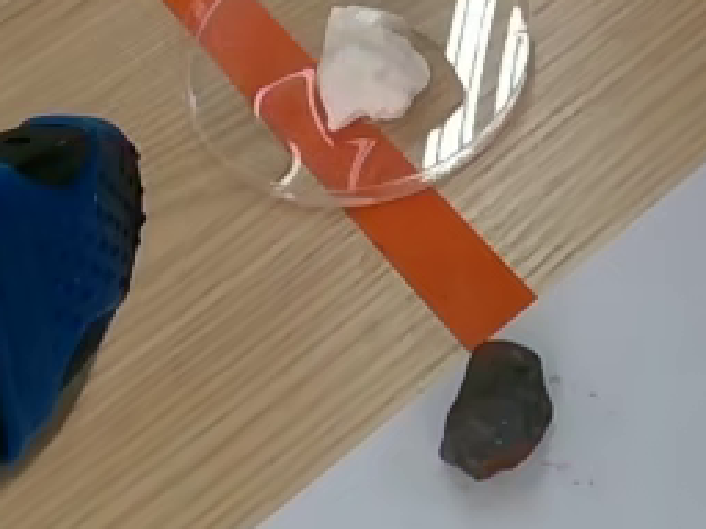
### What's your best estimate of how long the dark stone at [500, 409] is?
2.7 centimetres

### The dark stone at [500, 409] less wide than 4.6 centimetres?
Yes

